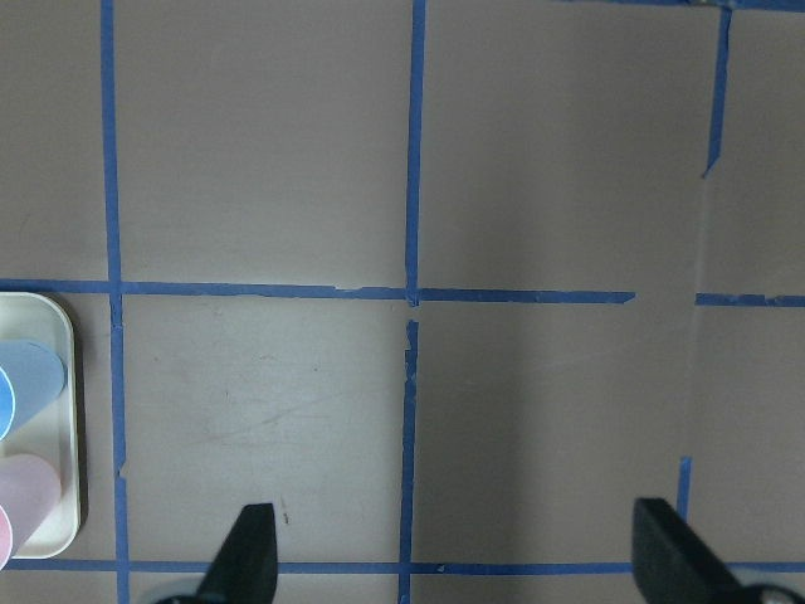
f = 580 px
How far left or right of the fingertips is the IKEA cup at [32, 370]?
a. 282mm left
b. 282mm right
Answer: a. 282mm left
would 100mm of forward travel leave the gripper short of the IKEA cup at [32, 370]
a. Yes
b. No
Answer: a. Yes
